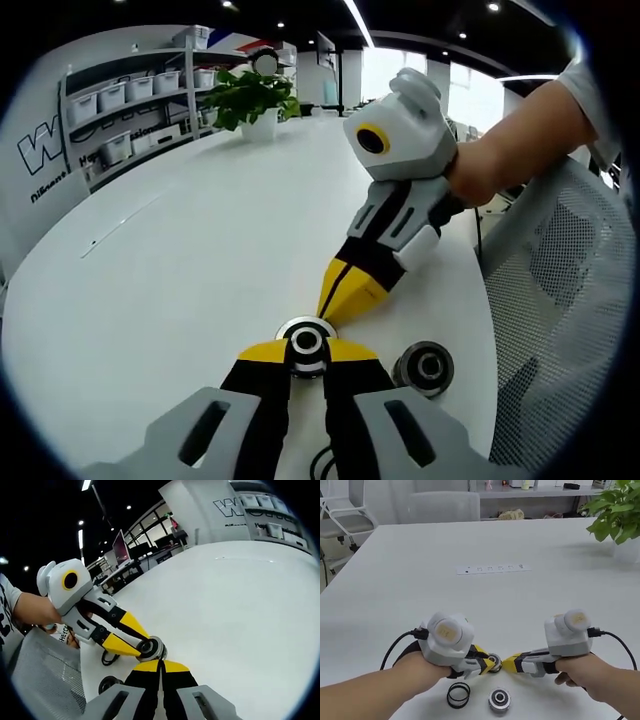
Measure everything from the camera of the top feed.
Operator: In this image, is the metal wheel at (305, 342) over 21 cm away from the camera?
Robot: no
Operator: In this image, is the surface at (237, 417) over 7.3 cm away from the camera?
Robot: no
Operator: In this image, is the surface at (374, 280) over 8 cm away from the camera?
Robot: yes
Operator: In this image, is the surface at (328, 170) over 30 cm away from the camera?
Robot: yes
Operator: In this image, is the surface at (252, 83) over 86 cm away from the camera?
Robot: no
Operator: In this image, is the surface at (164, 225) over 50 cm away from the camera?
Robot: no
